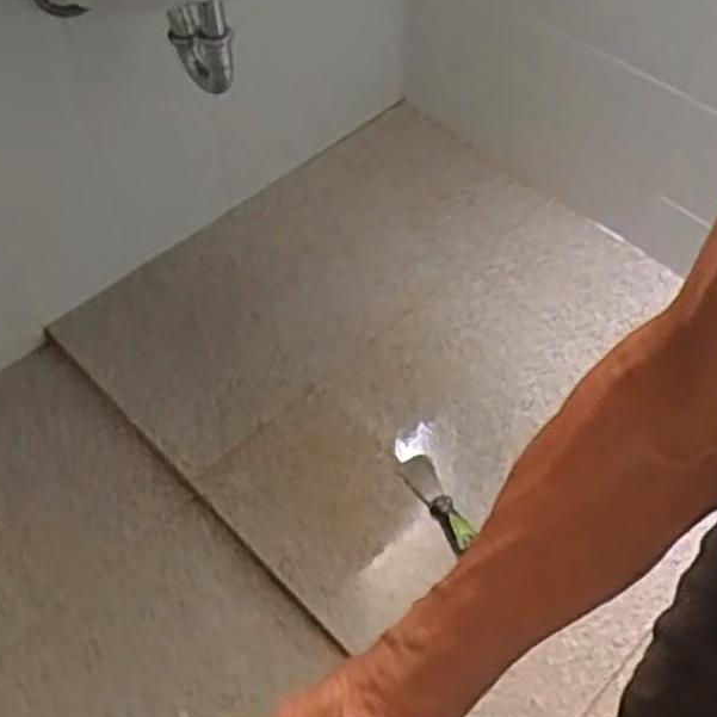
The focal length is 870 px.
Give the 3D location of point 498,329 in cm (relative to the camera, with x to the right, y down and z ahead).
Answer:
(23.9, -5.0, 147.0)

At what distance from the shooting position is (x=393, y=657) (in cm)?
49.3

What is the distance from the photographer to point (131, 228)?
163.9 cm

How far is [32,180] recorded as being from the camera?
4.680 ft

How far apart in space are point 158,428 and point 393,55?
0.806 m

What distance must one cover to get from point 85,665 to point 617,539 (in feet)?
3.258

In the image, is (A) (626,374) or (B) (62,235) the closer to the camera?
(A) (626,374)

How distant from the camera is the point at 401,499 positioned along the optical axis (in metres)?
1.280

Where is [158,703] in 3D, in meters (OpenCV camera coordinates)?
(-0.248, 0.428, 1.127)

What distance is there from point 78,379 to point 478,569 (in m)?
1.109

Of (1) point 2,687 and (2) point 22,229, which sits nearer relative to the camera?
(1) point 2,687

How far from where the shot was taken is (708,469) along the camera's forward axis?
1.240 feet

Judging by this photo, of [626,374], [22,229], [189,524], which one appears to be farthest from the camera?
[22,229]

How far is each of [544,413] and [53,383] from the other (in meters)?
0.785

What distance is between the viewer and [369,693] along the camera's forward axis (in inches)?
19.51

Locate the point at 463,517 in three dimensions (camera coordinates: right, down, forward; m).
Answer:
(0.153, 0.227, 1.260)

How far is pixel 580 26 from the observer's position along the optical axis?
4.248 ft

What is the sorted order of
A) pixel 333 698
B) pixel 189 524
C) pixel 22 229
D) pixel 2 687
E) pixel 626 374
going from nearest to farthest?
1. pixel 626 374
2. pixel 333 698
3. pixel 2 687
4. pixel 189 524
5. pixel 22 229

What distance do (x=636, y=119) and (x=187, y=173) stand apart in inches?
31.56

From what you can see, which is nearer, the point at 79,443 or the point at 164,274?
the point at 79,443

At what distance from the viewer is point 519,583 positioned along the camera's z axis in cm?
43.4

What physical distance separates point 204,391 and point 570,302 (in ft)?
2.119

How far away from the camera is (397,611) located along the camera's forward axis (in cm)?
119.0
